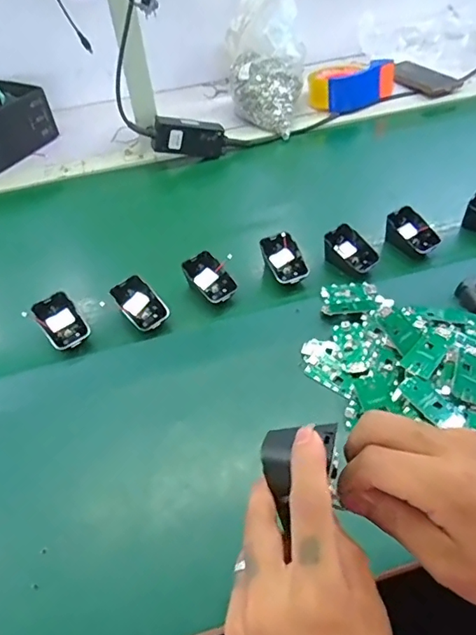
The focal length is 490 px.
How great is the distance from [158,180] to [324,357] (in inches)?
19.45

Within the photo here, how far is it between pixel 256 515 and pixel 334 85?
0.823 m

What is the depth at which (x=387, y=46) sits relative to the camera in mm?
1048

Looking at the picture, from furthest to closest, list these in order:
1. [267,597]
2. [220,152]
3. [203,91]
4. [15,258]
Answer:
1. [203,91]
2. [15,258]
3. [220,152]
4. [267,597]

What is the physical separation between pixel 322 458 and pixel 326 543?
0.130 ft

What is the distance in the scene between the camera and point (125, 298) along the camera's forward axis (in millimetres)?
586

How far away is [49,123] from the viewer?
0.897 meters

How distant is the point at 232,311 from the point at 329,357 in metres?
0.138

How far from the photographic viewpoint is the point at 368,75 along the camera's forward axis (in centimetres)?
88.7

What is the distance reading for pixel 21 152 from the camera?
33.72 inches

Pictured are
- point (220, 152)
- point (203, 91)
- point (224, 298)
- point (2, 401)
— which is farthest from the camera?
point (203, 91)

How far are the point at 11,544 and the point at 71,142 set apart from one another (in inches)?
28.11

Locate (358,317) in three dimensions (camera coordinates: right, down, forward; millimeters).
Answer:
(135, 0, 551)

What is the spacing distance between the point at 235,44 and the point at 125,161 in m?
0.327

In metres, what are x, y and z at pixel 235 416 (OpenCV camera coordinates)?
(-0.003, 0.099, 0.494)

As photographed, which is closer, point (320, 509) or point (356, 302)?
point (320, 509)

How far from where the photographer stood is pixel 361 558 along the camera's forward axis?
0.252 meters

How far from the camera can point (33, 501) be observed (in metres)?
0.473

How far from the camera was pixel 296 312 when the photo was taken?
0.579 metres

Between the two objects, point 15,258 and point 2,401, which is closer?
point 2,401

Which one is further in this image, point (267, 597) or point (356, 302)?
point (356, 302)

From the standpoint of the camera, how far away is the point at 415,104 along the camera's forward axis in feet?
3.087

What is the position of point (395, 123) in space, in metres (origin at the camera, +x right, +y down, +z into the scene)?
(0.307, -0.378, 0.958)
